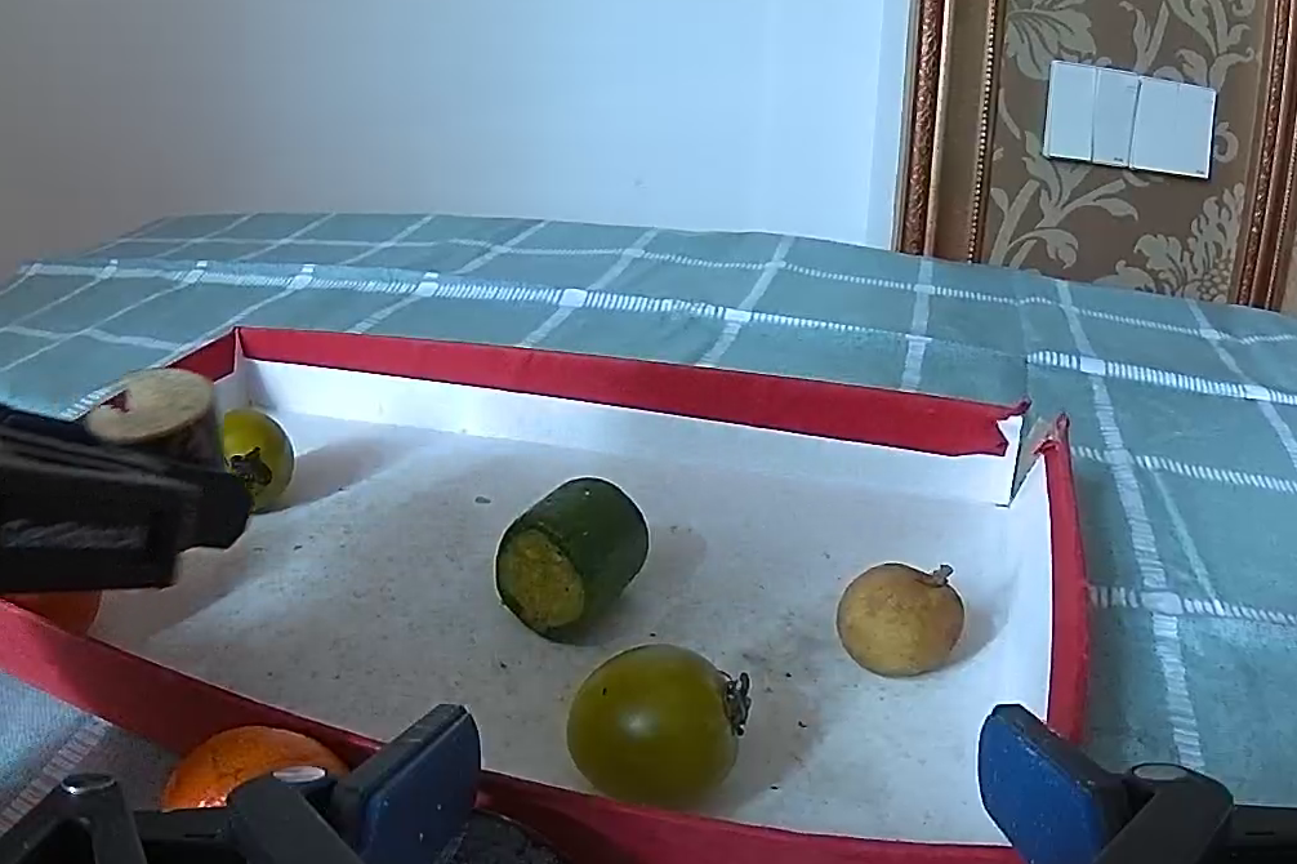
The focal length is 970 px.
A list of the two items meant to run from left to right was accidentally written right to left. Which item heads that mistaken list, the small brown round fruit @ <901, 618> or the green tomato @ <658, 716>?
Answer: the small brown round fruit
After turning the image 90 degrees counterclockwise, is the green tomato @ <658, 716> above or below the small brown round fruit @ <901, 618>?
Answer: below
